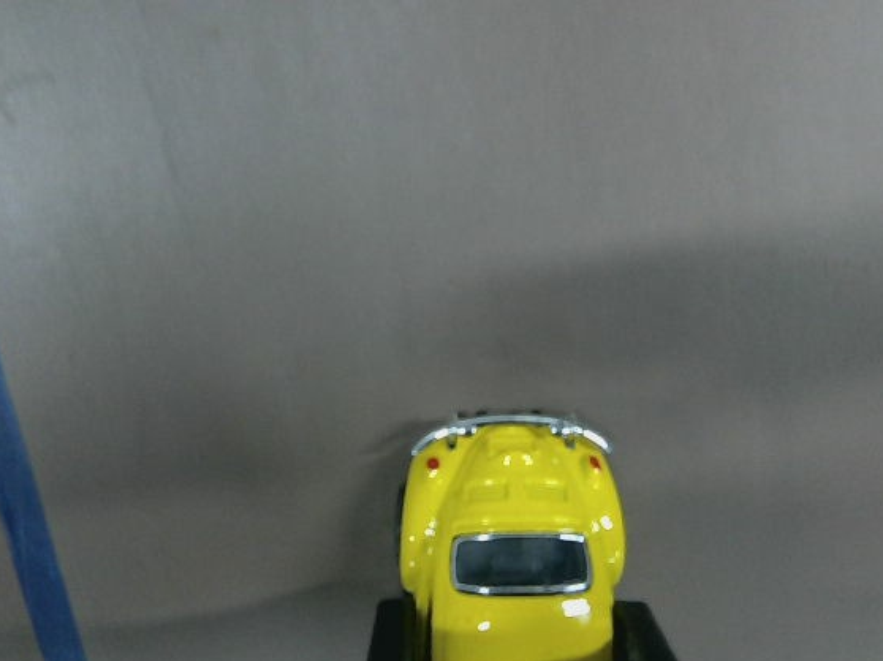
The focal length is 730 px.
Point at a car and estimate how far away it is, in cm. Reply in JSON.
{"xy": [510, 517], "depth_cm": 13.8}
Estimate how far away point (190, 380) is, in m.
0.159
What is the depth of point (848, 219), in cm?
15.7
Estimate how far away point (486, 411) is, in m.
0.164
